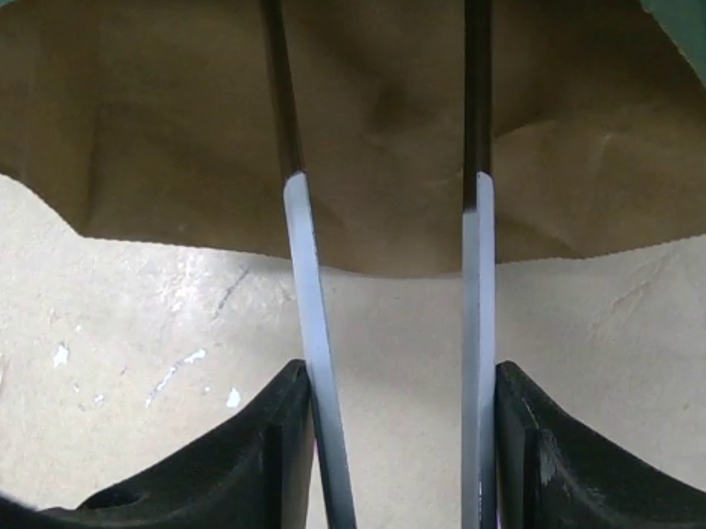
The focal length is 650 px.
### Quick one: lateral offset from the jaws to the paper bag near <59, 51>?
7.9 cm left

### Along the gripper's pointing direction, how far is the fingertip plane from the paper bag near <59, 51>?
5.6 cm

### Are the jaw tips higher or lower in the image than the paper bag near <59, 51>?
lower

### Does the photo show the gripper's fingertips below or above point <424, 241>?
below

